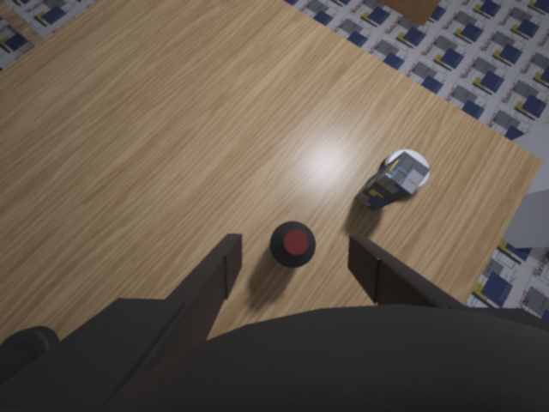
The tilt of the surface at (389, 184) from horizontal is 90 degrees.
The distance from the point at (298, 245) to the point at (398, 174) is 18.4 cm.
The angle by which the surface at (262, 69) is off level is 0 degrees.
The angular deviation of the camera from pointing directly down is 13 degrees.
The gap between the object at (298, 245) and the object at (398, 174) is 13.3 cm.
